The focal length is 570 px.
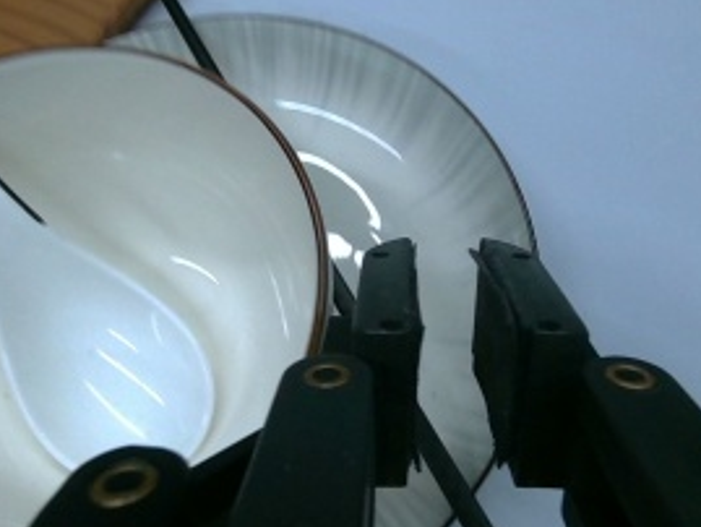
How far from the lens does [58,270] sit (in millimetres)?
140

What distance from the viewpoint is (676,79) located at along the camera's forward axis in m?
0.206

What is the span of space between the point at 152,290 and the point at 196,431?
0.138ft

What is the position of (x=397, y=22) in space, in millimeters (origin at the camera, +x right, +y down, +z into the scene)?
(19, -95, 223)

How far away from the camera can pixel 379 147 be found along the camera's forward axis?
0.612 ft

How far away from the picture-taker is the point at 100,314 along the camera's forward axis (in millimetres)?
144

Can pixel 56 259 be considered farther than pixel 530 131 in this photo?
No

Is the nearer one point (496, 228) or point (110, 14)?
point (496, 228)

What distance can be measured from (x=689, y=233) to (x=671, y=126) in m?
0.043

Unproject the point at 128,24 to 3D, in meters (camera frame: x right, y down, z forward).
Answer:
(-0.085, -0.093, 0.227)

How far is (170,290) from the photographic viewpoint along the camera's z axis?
6.44 inches

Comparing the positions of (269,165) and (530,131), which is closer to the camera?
(269,165)

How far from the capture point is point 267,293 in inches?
5.96

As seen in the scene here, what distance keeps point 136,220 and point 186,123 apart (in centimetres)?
4.1

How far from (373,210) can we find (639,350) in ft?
0.310

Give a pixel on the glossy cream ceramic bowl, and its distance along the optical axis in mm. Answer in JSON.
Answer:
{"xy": [168, 199], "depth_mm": 160}

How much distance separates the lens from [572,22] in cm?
21.8

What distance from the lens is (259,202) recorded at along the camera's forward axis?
0.138m

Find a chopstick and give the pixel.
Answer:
(457,502)
